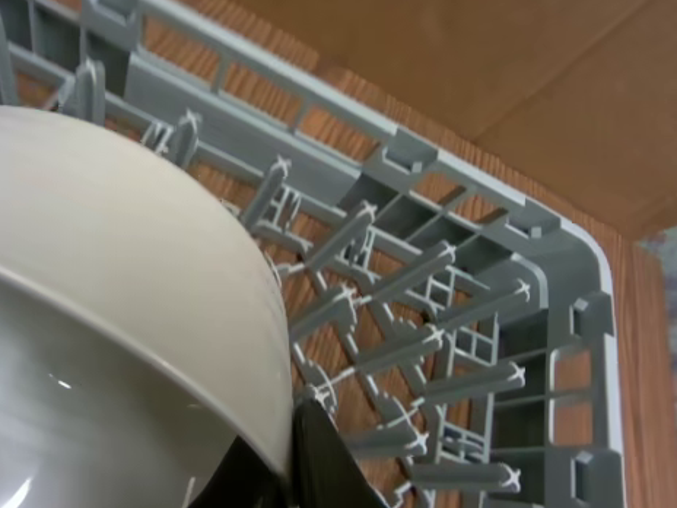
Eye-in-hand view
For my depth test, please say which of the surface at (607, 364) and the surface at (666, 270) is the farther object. Of the surface at (607, 364) and the surface at (666, 270), the one sitting further away is the surface at (666, 270).
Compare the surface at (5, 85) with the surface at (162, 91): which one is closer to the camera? When the surface at (5, 85) and the surface at (162, 91) are compared by distance to the camera, the closer is the surface at (5, 85).
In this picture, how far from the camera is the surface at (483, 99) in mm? The surface at (483, 99) appears at a camera distance of 425 mm.
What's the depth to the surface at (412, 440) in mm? The surface at (412, 440) sits 216 mm from the camera.
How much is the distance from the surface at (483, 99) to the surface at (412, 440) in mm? The estimated distance from the surface at (412, 440) to the surface at (483, 99) is 316 mm.
